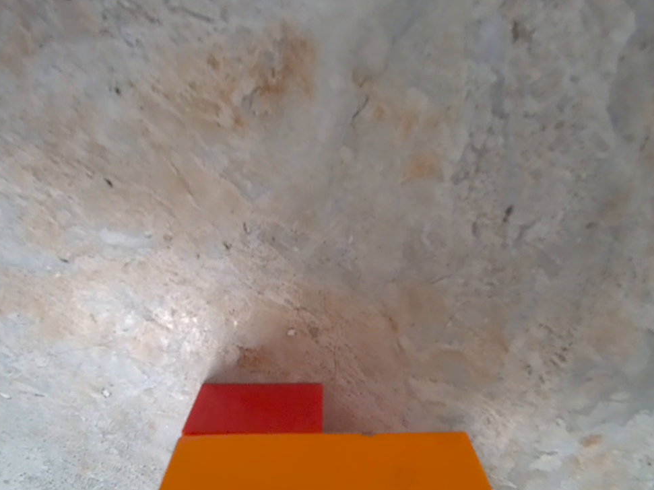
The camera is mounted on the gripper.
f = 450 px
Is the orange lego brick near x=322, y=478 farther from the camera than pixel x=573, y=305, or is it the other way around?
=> pixel x=573, y=305
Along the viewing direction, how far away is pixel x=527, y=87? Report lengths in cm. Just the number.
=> 9.4
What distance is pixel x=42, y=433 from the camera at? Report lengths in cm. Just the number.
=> 11.5
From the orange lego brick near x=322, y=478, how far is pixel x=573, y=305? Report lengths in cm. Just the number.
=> 6.9
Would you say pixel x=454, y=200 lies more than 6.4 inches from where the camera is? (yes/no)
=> no
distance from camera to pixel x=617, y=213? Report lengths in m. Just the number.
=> 0.101
